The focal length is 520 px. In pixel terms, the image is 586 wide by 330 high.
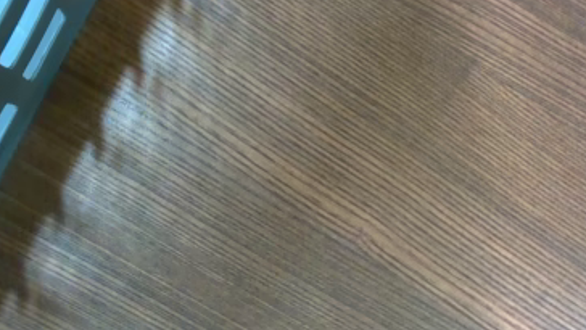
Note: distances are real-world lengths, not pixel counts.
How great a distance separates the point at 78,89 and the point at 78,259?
0.078 metres

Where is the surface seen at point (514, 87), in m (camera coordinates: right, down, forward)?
(0.104, -0.036, 0.254)

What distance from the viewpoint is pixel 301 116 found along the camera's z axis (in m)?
0.245

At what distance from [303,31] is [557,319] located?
0.594 ft

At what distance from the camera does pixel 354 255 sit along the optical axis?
9.48 inches

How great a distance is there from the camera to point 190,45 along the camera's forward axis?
0.244 m

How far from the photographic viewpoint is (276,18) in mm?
249

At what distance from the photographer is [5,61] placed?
19.1 cm

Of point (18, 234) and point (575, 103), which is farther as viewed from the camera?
point (575, 103)

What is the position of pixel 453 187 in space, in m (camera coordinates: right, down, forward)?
(0.075, 0.011, 0.247)

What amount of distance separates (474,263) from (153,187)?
153mm

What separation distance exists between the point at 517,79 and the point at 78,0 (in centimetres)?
20.2

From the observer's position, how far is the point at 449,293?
242 mm

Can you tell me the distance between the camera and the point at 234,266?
0.776 ft

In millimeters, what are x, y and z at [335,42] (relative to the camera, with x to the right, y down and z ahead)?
(20, -56, 250)

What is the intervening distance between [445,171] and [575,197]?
0.064 meters

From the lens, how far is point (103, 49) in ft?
0.793

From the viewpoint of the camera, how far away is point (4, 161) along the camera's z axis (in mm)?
226

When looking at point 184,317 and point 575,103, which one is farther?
point 575,103

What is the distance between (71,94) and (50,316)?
10.2 centimetres
